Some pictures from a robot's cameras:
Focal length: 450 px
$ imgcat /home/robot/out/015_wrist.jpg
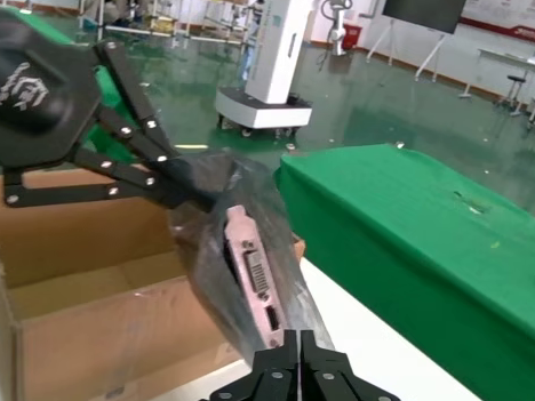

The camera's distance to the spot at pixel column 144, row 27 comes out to 520.4 cm.
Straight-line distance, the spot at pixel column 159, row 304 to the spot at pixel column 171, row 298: 1.3 cm.
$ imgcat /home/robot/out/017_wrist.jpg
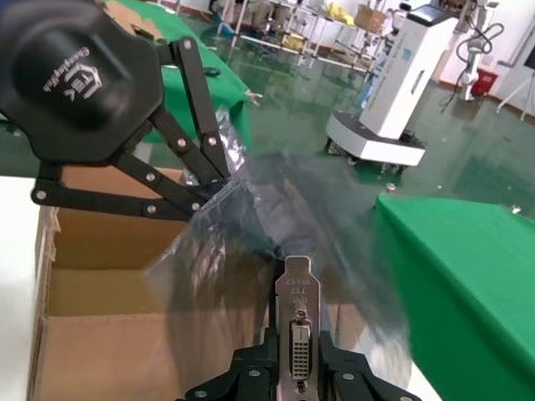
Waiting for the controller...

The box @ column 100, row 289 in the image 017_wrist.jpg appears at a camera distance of 57.4 cm.
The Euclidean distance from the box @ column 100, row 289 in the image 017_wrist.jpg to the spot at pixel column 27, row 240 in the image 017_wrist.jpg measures 13.2 cm.
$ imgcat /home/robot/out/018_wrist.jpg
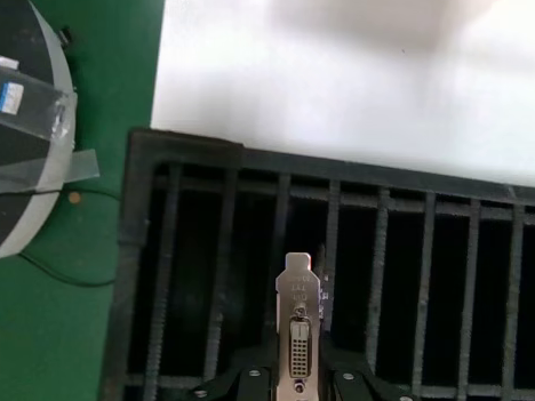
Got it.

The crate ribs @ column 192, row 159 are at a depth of 29.3 cm.
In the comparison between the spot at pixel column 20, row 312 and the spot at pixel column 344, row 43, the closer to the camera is the spot at pixel column 344, row 43.
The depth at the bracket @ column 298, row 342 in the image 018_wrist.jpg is 13.6 cm.
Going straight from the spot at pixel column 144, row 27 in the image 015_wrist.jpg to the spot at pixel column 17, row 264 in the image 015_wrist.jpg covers 522.2 cm.
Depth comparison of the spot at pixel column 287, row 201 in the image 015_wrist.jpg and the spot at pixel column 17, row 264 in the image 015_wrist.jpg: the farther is the spot at pixel column 287, row 201 in the image 015_wrist.jpg.
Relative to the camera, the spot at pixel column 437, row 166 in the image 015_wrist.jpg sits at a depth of 151.2 cm.
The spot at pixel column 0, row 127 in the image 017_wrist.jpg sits 216.0 cm from the camera.
